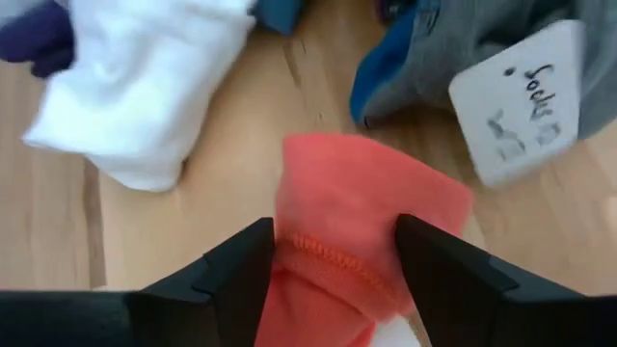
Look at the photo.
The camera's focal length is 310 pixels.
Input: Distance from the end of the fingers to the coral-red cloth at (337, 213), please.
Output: Approximately 1.2 centimeters.
